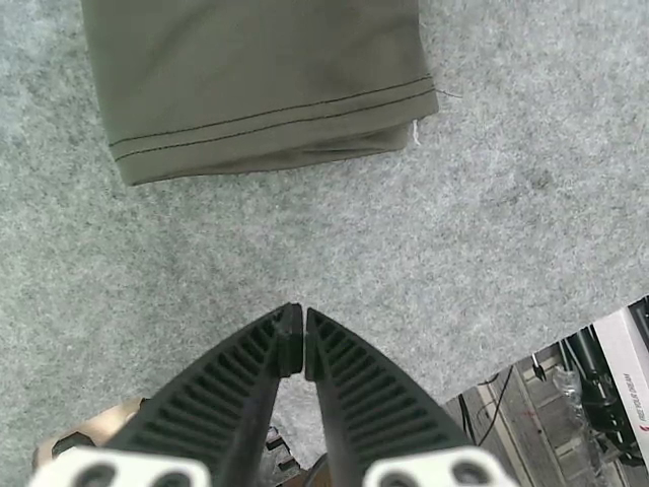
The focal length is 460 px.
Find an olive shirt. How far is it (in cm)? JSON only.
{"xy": [255, 71], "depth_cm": 21.5}
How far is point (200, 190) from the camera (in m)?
0.244
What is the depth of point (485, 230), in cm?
27.3
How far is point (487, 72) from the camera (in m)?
0.255
